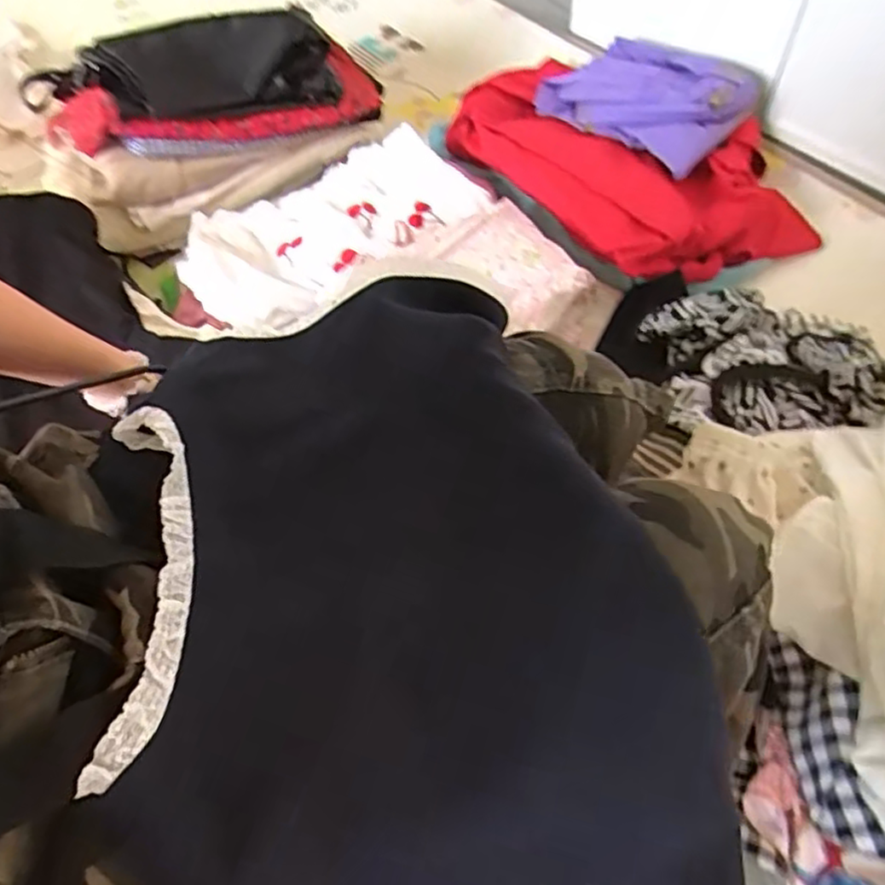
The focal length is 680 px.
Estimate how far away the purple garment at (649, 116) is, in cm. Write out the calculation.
Opposite edges: (535, 109), (765, 84)
Real span ≈ 34.0 cm
Span in pixels = √((765 - 535)² + (109 - 84)²) = 231 px
Depth = focal length · real span / span in pixels = 680 · 34.0 / 231 = 100.1 cm
